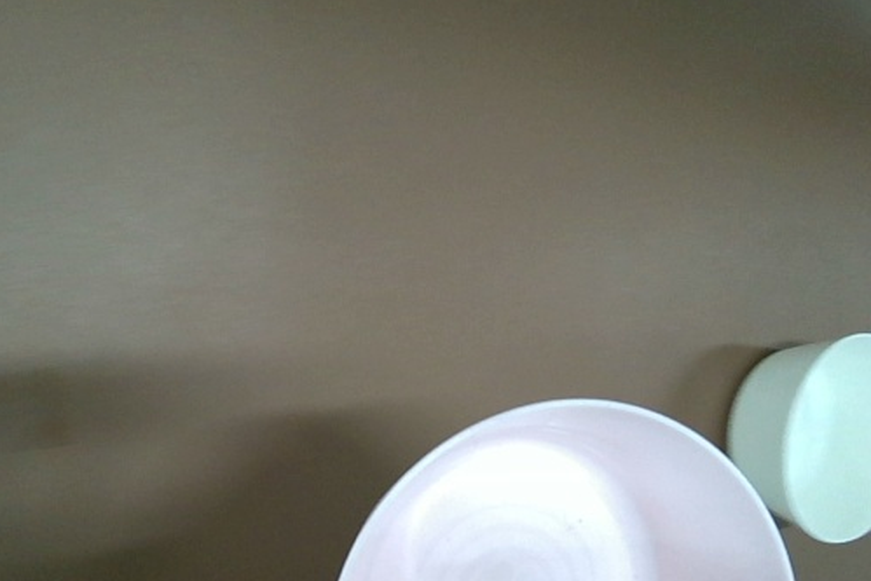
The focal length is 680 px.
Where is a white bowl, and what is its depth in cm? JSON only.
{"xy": [826, 416], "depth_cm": 41.8}
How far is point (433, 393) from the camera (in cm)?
31.2
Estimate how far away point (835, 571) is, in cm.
46.4
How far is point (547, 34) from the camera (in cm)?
31.7
